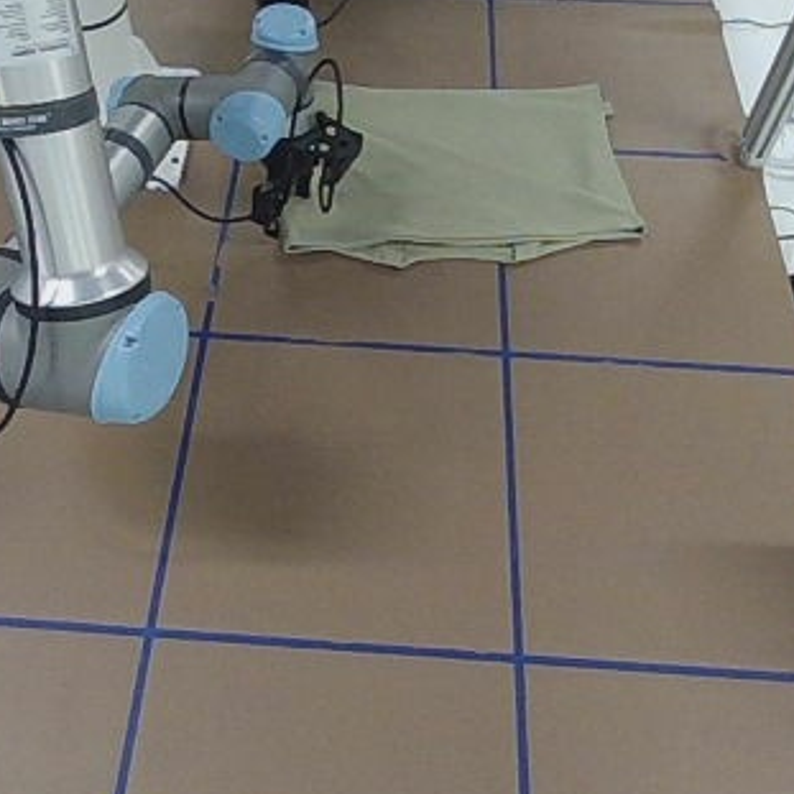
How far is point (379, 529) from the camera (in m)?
1.090
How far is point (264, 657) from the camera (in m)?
1.005
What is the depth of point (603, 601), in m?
1.041
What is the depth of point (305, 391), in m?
1.200
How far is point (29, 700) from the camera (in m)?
0.981
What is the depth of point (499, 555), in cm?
107.3
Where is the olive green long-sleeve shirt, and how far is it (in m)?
(440, 172), 1.425 m
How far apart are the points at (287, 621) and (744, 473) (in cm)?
57.4
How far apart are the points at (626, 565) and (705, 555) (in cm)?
9.4
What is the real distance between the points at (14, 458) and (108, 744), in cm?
37.0
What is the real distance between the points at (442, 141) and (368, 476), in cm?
59.4
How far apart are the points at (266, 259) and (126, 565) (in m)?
0.485
